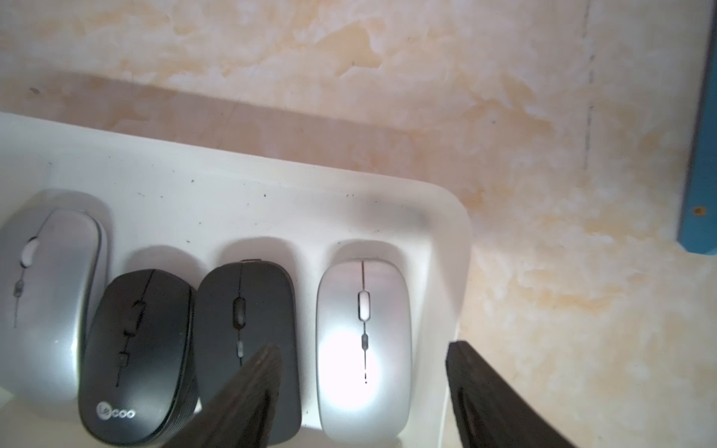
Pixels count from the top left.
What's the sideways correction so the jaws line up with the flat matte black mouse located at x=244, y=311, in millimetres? Left: 66 mm
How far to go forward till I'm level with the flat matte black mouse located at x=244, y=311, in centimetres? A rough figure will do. 4 cm
